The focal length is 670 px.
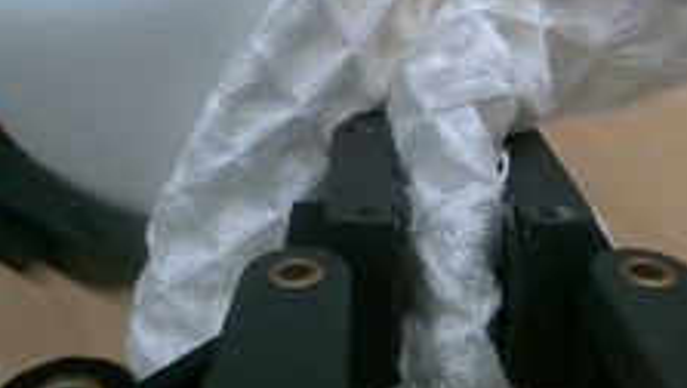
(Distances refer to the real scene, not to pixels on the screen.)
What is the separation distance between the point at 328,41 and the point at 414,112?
0.016 m

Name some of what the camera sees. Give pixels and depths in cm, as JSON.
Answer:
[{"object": "white cloth", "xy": [497, 41], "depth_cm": 8.4}]

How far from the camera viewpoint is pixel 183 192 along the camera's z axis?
3.88 inches

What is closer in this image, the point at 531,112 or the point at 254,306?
the point at 254,306

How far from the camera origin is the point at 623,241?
0.215 m

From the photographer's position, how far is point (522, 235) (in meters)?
0.076

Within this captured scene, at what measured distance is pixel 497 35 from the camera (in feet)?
0.281

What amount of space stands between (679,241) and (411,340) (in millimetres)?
164

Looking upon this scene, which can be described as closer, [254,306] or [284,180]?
[254,306]

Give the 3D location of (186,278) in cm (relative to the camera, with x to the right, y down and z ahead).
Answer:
(-2.4, 1.3, 10.4)

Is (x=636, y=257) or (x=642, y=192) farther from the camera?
(x=642, y=192)

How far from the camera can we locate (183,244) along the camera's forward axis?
0.105 meters

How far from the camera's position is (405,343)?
0.279 ft

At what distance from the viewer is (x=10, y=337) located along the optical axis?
0.718 ft

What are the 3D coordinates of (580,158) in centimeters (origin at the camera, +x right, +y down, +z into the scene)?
(8.5, -1.3, 23.6)

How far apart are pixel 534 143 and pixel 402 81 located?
0.068 ft

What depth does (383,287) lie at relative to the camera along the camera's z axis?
79 millimetres

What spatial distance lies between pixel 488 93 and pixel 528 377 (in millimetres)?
35
